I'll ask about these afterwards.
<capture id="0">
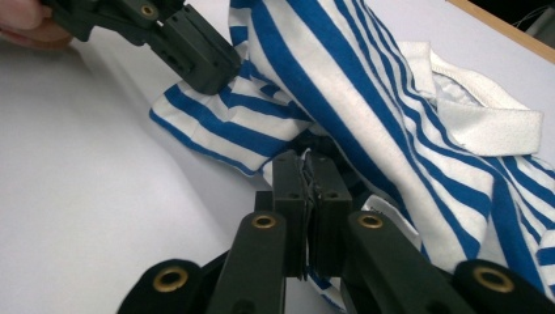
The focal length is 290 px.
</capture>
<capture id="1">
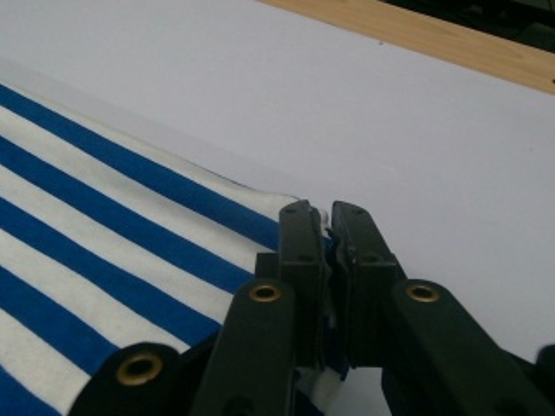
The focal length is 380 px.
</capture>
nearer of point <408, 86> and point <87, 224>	Point <87, 224>.
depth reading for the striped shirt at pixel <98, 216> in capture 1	13.0 cm.
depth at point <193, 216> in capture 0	14.6 cm.
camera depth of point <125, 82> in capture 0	19.2 cm.
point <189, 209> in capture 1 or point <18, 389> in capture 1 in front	Point <18, 389> in capture 1.
